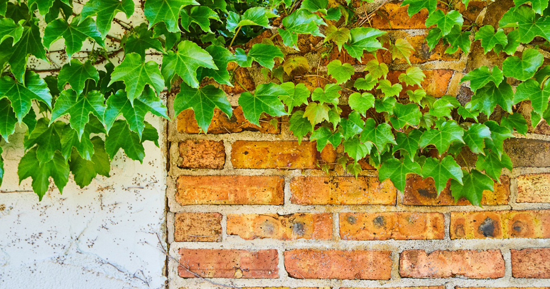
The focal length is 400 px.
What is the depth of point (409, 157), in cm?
71.8
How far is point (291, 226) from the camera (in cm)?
77.4
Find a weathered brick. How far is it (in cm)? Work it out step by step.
Location: (229, 190)
Edge pixels: (178, 190), (283, 190)
Span in pixels = 283 - 178 = 105 px
True span ≈ 20.3 cm
Distance = focal length * true span / span in pixels = 400 * 20.3 / 105 = 77.3 cm
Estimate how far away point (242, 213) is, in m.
0.77
